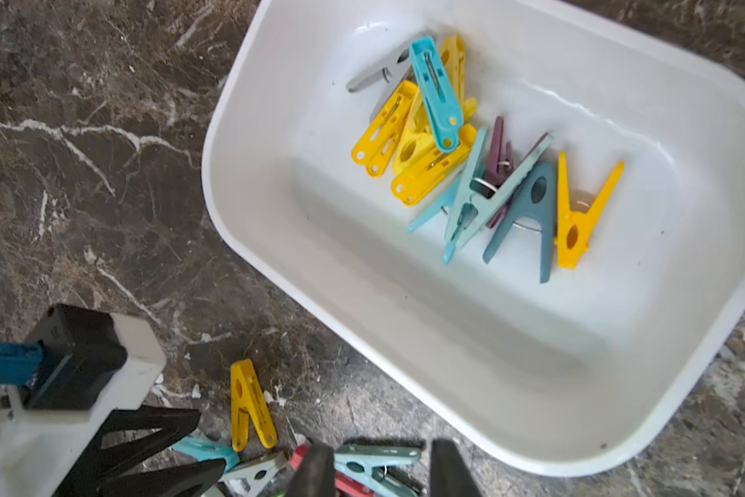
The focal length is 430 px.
Going sideways from the left border of the picture to the teal clothespin at <362, 462>, would the path cross the yellow clothespin at <247, 409>'s horizontal position? Answer: Yes
Nudging the yellow clothespin at <247, 409> so it sits nearer the image's vertical centre line means moving it which way, right or left? Answer: Right
